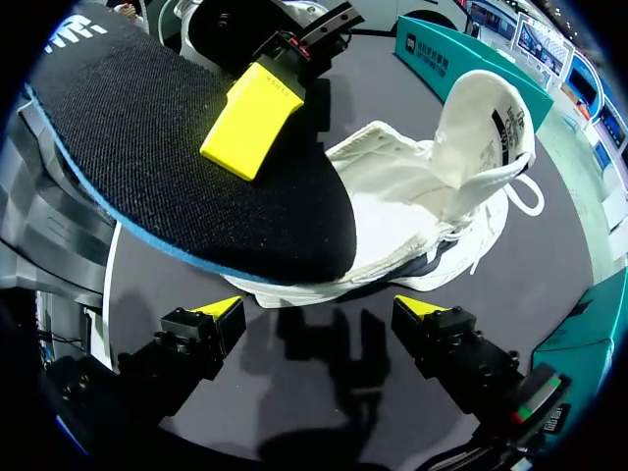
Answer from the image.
Query: Looking at this photo, would you say point (235, 381) is nearer to the camera than point (478, 264)?
A: Yes
B: No
Result: A
Query: Point (213, 159) — depth?
A: 57 millimetres
B: 35 millimetres
Result: A
Query: Estimate how far from the lens point (285, 376) is.
A: 152 millimetres
B: 278 millimetres
Result: A
Query: From where the camera is, is point (373, 146) the more distant one compared to point (306, 394)?
A: Yes
B: No
Result: B
Query: Next, the distance between point (373, 146) and point (306, 394).
A: 51 millimetres
B: 104 millimetres
C: 419 millimetres
D: 208 millimetres
Result: D
